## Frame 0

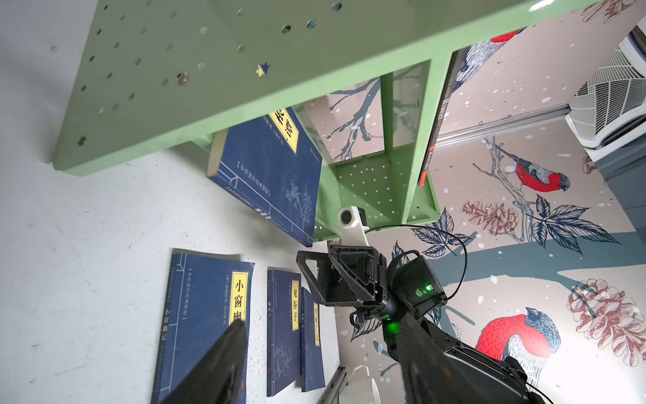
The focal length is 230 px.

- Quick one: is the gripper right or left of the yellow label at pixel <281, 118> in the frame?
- right
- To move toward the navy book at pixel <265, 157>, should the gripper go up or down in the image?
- up
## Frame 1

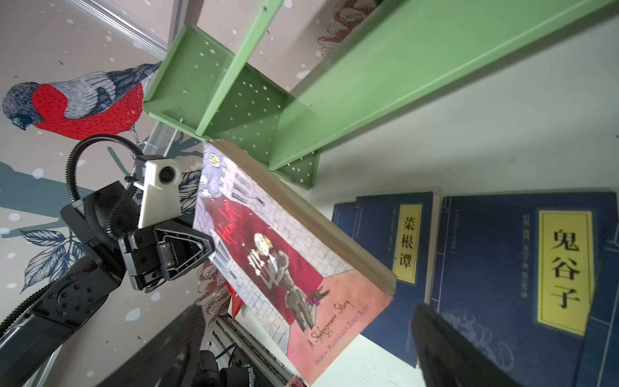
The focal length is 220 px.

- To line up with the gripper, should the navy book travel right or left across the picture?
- left
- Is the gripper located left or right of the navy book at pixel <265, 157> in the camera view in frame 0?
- right
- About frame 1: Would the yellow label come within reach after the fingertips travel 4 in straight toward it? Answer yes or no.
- no
